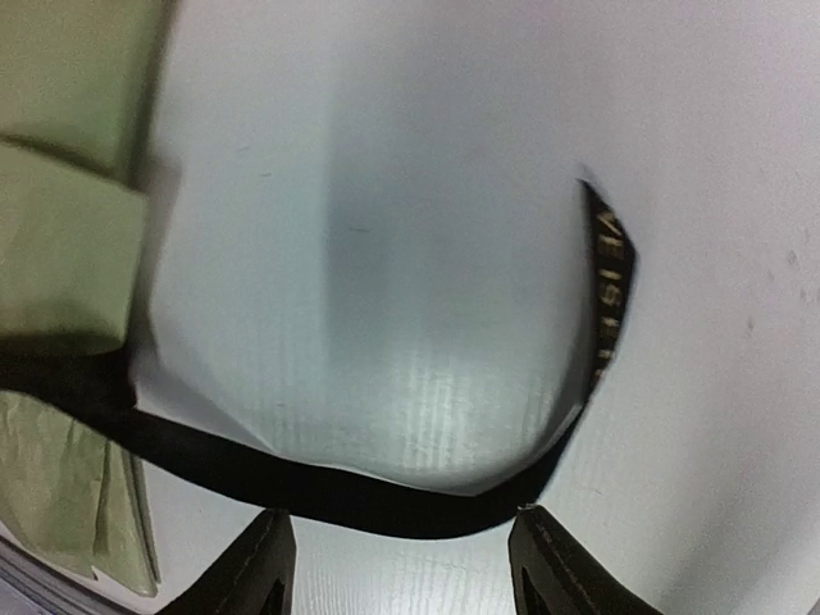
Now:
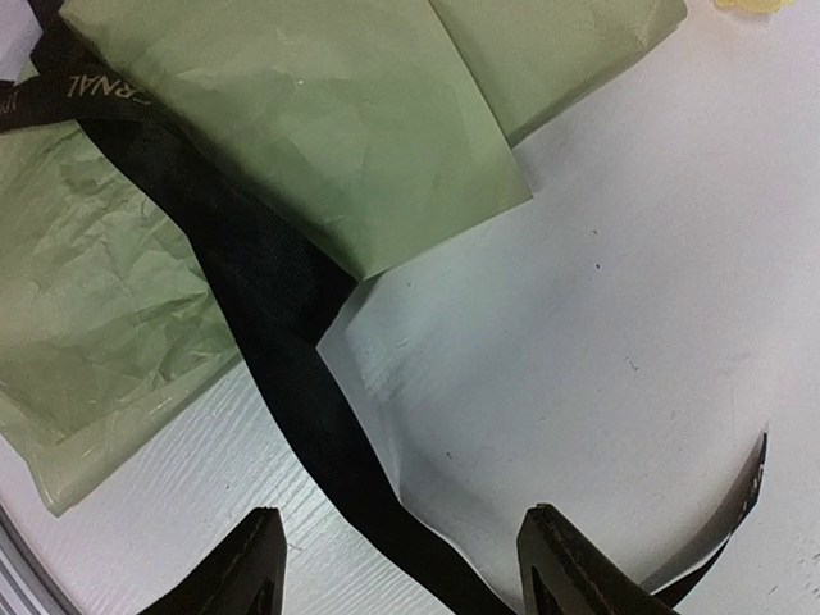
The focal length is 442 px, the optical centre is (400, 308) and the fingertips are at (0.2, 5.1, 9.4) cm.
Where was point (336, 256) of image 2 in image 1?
[101, 345]
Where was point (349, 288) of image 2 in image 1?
[123, 356]
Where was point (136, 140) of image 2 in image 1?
out of view
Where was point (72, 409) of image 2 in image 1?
[85, 533]
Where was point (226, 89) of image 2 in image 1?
out of view
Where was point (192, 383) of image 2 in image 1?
[120, 469]
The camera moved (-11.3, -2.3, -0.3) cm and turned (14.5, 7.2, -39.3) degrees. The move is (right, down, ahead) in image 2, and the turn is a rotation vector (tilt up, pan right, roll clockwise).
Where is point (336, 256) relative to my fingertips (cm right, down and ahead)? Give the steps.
In image 1: (101, 345)
Lens distortion: too large to triangulate
Depth ≈ 14.5 cm
Right of the camera = (x − centre x) × depth ÷ focal length = (336 − 400) × 14.5 ÷ 442 = -2.1 cm
Down from the camera = (y − centre y) × depth ÷ focal length = (256 − 308) × 14.5 ÷ 442 = -1.7 cm
Offset = (right, down, depth) − fingertips = (-2.1, -1.7, 14.5) − (0.2, 5.1, 9.4) = (-2.3, -6.8, 5.1) cm
Between the fingers? no
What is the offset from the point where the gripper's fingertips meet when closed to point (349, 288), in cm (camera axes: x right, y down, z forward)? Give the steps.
In image 1: (123, 356)
Lens distortion: too large to triangulate
Depth ≈ 14.3 cm
Right of the camera = (x − centre x) × depth ÷ focal length = (349 − 400) × 14.3 ÷ 442 = -1.7 cm
Down from the camera = (y − centre y) × depth ÷ focal length = (288 − 308) × 14.3 ÷ 442 = -0.6 cm
Offset = (right, down, depth) − fingertips = (-1.7, -0.6, 14.3) − (0.2, 5.1, 9.4) = (-1.9, -5.7, 4.9) cm
Between the fingers? no
